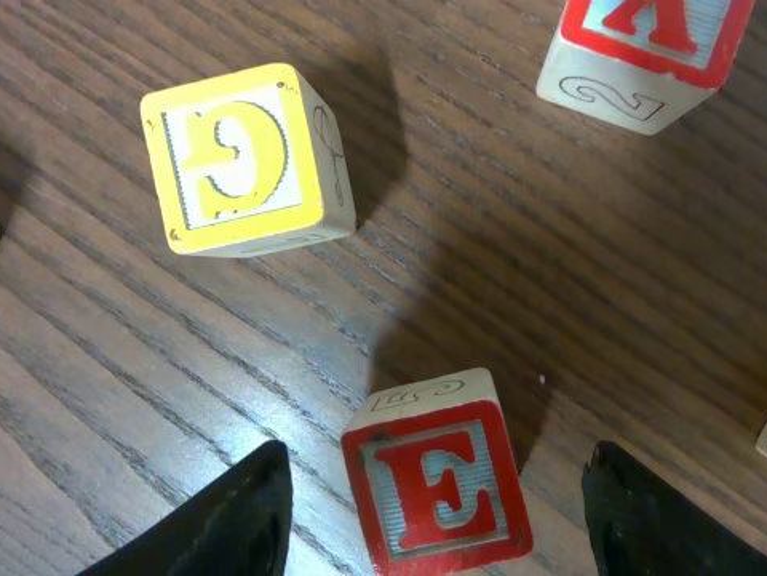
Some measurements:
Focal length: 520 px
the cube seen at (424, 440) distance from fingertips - 7 mm.
